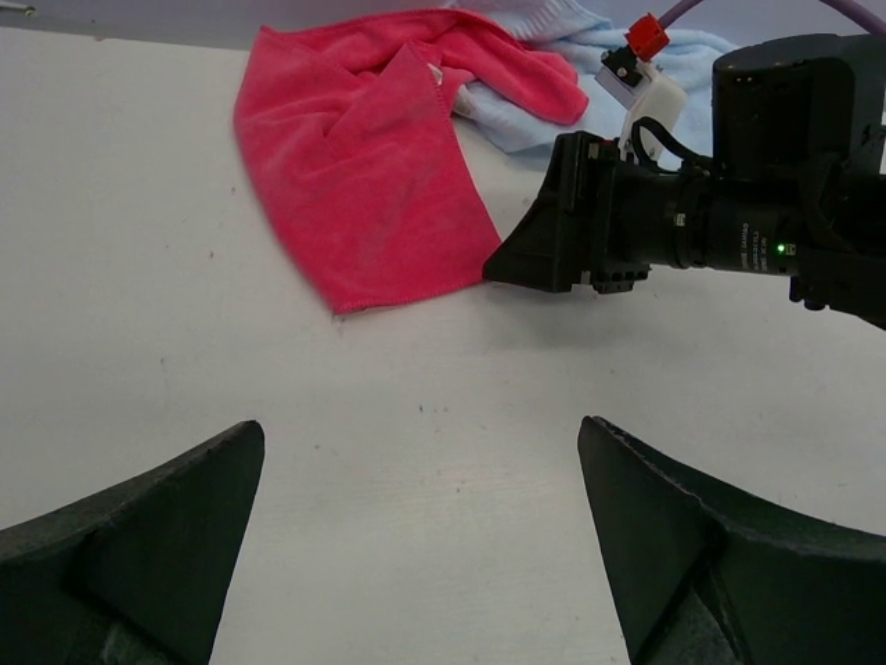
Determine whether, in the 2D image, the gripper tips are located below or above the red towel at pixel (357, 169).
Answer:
below
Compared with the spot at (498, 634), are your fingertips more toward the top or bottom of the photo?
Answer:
top
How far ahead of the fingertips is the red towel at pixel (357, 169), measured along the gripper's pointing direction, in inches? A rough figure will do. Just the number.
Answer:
12
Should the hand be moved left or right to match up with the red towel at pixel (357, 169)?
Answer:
left
